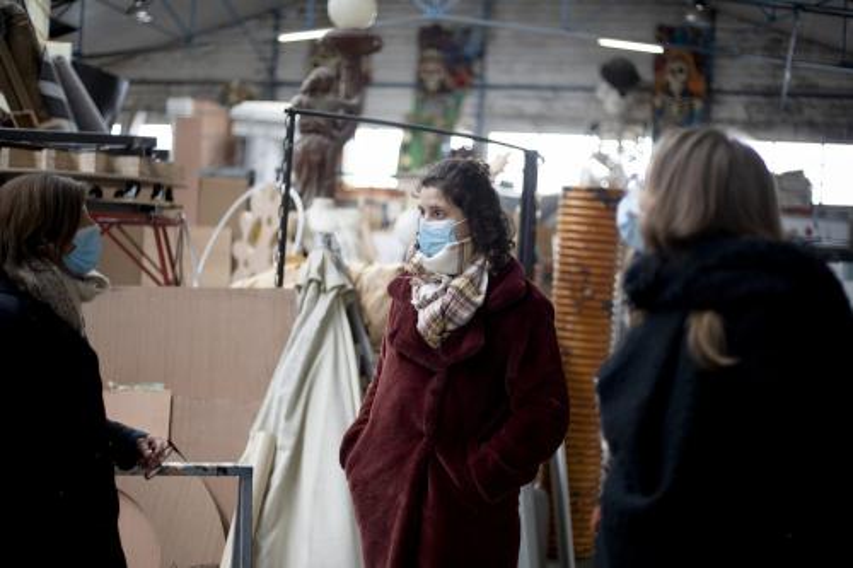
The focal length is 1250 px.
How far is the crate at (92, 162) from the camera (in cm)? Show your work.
Edges: (76, 162), (109, 162)
Real span ≈ 10.7 cm
Span in the image = 109 − 76 = 33 px
Depth = focal length × real span ÷ span in the image = 1250 × 10.7 ÷ 33 = 405.3 cm
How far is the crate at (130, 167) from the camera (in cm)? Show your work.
Edges: (111, 166), (149, 166)
Real span ≈ 12.9 cm
Span in the image = 149 − 111 = 38 px
Depth = focal length × real span ÷ span in the image = 1250 × 12.9 ÷ 38 = 424.3 cm
